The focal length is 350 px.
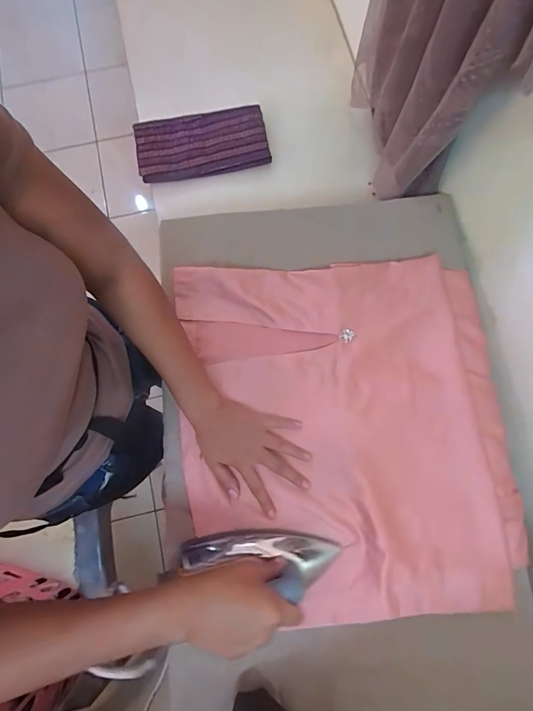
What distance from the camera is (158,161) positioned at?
0.716m

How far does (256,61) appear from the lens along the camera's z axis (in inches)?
41.39

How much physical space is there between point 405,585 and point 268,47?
1.352m

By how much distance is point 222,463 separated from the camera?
0.471 metres

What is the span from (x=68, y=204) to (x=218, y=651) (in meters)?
0.436

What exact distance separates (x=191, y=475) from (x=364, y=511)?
23.8cm

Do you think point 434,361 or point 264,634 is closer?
point 264,634

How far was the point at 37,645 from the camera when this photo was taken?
0.907ft

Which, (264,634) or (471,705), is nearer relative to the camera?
(264,634)

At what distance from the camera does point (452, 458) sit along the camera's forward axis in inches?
19.11

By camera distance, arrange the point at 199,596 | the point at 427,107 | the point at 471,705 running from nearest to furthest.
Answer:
the point at 199,596 → the point at 471,705 → the point at 427,107

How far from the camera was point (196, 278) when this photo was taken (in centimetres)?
51.9

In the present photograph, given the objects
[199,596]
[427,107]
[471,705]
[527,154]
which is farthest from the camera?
[427,107]

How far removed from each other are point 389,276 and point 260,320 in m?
0.209

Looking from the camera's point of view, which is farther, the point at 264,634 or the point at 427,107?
the point at 427,107

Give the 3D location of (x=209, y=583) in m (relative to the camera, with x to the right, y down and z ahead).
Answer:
(-0.056, 0.224, 0.344)

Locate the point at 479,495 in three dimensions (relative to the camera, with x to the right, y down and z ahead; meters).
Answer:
(0.285, 0.188, 0.468)

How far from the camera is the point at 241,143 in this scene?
2.410ft

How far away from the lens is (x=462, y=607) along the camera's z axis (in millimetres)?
434

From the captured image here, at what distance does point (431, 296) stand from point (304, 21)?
93.3cm

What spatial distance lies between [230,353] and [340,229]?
274 millimetres

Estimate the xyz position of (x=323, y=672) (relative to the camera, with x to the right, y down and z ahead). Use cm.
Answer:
(7.2, 39.7, 43.8)

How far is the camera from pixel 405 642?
43.2cm
